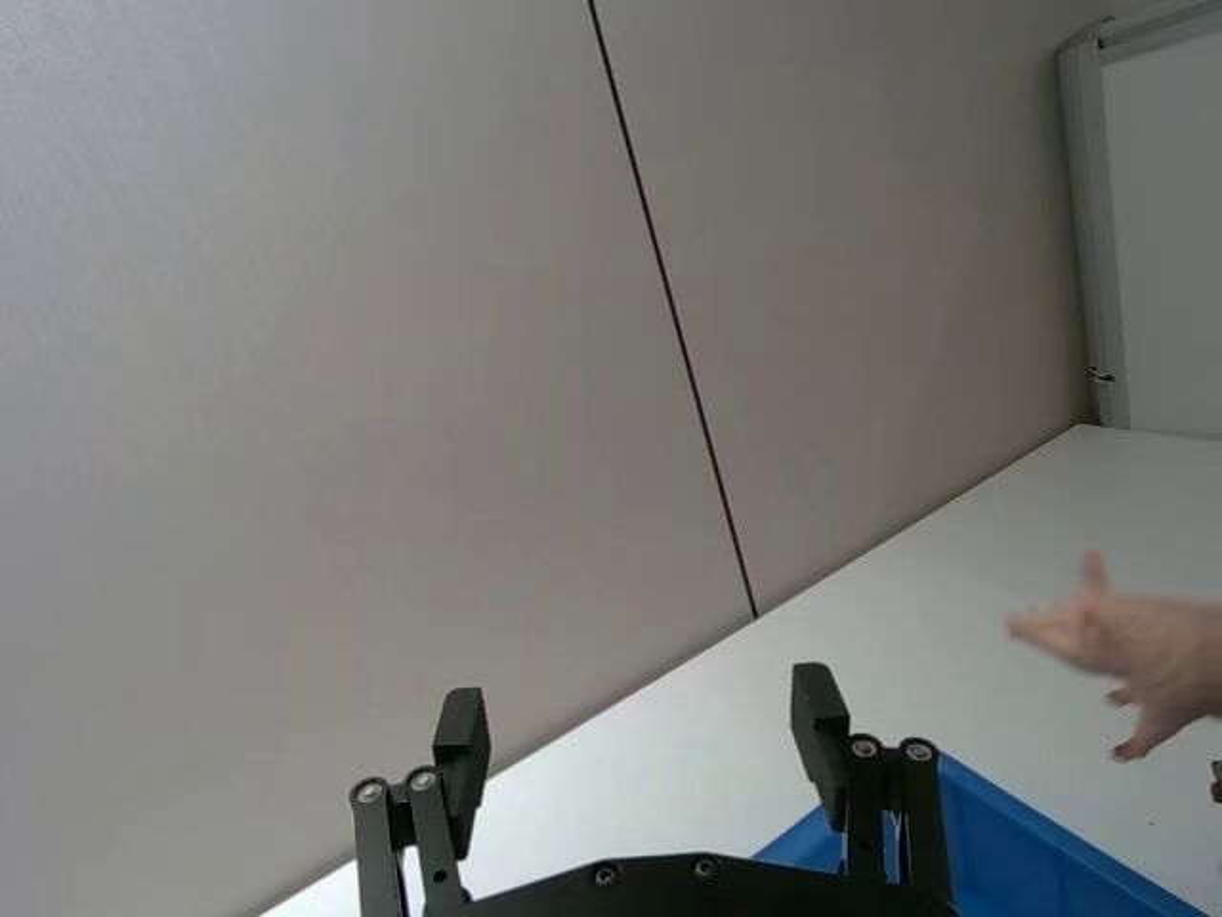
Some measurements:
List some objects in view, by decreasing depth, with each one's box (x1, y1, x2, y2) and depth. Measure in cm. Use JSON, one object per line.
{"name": "whiteboard", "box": [1062, 2, 1222, 437], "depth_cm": 59.4}
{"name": "blue plastic bin", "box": [756, 755, 1203, 917], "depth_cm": 29.9}

